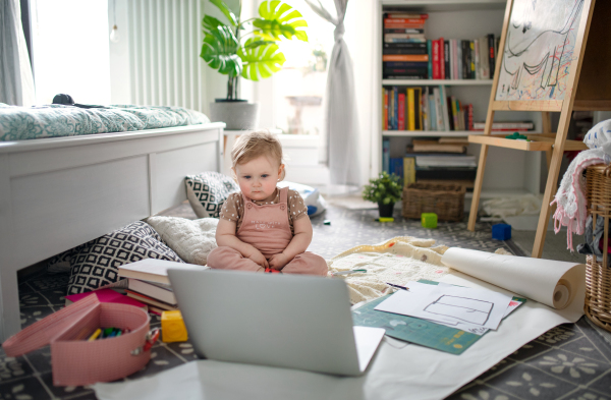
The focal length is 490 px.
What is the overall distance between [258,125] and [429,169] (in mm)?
1265

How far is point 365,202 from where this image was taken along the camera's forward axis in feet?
10.8

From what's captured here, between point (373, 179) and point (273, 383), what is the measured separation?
6.57 ft

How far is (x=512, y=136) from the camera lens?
7.13 ft

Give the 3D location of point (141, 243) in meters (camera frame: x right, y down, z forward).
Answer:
(-0.54, 0.14, 1.61)

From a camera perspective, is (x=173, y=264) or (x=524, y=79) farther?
(x=524, y=79)

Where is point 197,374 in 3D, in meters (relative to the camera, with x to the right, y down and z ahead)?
(-0.22, 0.36, 1.00)

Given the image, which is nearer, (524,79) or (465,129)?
(524,79)

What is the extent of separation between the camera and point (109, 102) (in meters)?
3.21

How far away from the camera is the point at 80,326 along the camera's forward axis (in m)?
1.06

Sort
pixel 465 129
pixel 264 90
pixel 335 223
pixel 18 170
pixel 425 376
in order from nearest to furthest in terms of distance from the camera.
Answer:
pixel 425 376 < pixel 18 170 < pixel 335 223 < pixel 465 129 < pixel 264 90

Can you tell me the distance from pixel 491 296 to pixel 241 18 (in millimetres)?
2760

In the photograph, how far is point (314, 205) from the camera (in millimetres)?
2793

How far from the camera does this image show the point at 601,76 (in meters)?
2.02

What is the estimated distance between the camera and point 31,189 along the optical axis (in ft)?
4.10

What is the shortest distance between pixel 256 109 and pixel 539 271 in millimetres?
2194

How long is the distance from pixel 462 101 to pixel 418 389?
8.74 ft

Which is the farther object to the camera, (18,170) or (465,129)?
(465,129)

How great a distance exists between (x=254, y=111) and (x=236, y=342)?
2329 mm

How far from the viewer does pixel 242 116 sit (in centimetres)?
312

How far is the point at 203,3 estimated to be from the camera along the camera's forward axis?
3475 mm

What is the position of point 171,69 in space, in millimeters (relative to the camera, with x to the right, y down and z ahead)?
(-918, -893, 3363)

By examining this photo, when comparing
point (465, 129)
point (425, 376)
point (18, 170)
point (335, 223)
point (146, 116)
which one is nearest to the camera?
point (425, 376)
